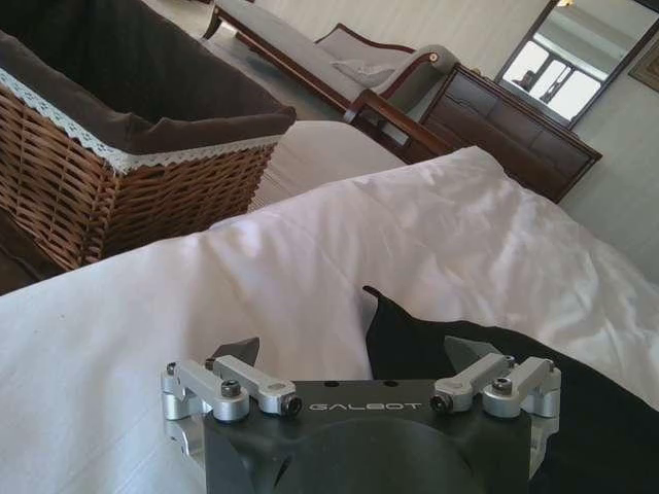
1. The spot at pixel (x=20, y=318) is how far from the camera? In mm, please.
174 millimeters
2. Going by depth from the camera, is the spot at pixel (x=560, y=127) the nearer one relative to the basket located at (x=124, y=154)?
Nope
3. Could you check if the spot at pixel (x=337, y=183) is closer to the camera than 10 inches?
Nope
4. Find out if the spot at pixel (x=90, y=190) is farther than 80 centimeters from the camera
Nope
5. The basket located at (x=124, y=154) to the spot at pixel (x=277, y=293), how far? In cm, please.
17.3 centimeters
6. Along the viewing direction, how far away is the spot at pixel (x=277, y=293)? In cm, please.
29.1 centimeters
